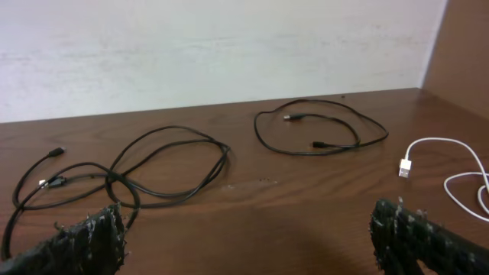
I want to know how far the plug at (405, 165) is from the camera.
a. 11.9 cm
b. 6.9 cm
c. 20.7 cm
d. 36.0 cm
d. 36.0 cm
On which side, left or right, of the fingers is the plug at (405, 165)?
a. left
b. right
b. right
